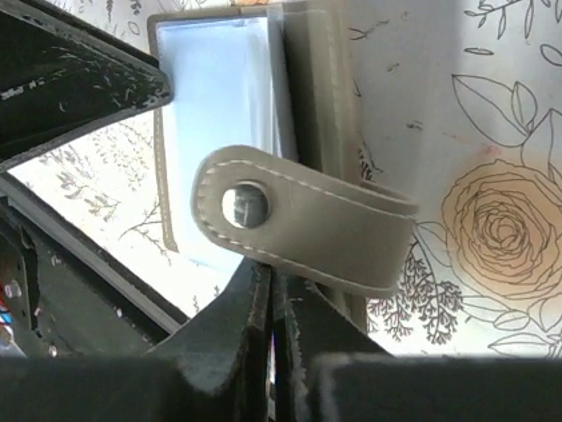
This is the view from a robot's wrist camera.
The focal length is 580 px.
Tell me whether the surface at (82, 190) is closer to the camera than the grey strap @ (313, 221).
No.
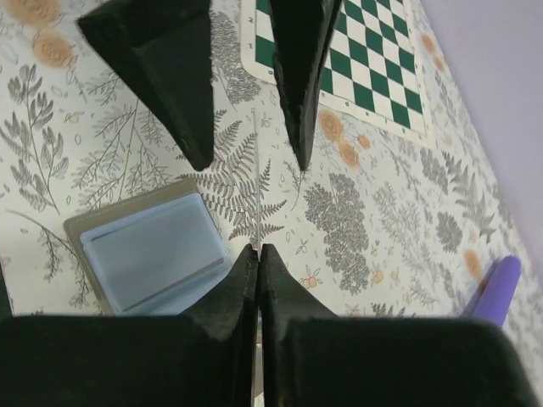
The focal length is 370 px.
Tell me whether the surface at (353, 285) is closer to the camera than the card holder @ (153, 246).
No.
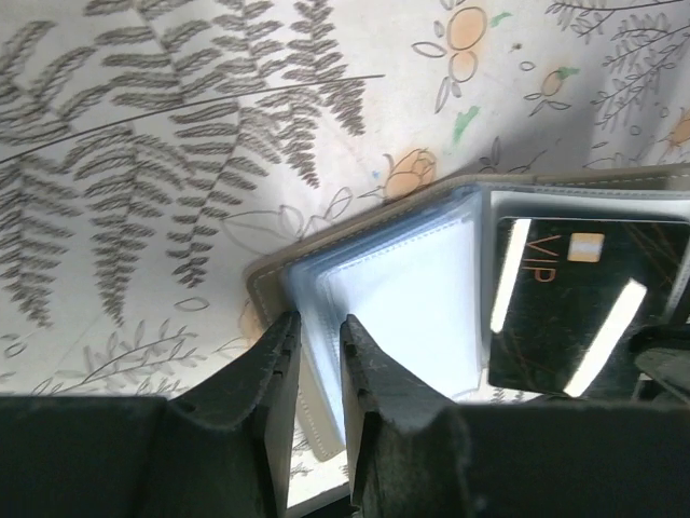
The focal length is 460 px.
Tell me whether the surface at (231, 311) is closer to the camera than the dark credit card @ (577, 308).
Yes.
